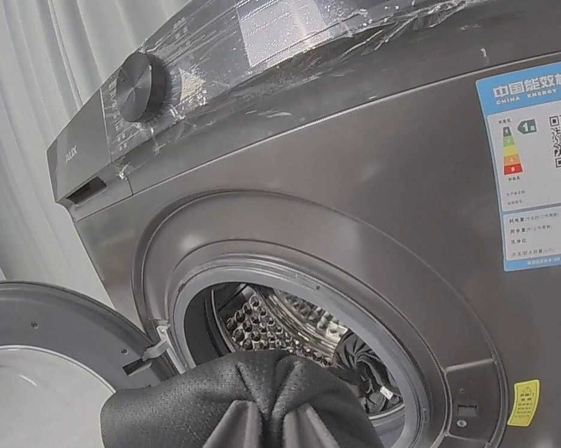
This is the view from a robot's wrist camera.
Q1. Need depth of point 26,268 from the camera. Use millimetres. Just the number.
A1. 2229

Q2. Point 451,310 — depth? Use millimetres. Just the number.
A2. 193

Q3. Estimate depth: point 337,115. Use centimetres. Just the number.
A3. 17.7

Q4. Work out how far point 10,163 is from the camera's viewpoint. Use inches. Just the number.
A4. 65.7

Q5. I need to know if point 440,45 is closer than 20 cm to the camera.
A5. Yes.

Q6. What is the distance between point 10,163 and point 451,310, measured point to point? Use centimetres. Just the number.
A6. 249.5

